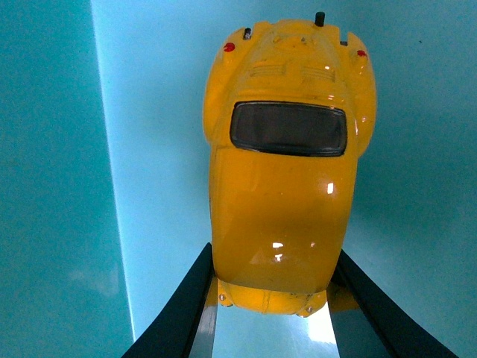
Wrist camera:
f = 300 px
What's the overall length of the yellow beetle toy @ (x=287, y=160)?
8.2 cm
Range to the yellow beetle toy @ (x=287, y=160)?
6.7 cm
For my lab report, what is the width of the yellow beetle toy @ (x=287, y=160)?
3.5 cm
